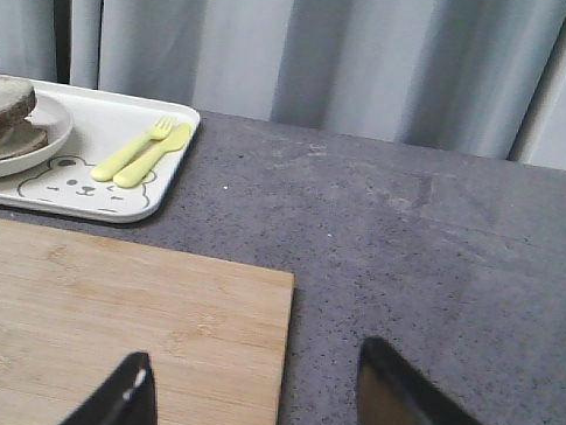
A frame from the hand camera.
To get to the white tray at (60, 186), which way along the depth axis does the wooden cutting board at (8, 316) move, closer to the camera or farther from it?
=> Farther.
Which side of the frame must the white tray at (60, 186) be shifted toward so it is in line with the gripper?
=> Right.
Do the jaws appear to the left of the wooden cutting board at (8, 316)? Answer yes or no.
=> No.
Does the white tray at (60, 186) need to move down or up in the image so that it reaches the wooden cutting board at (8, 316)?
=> Down.
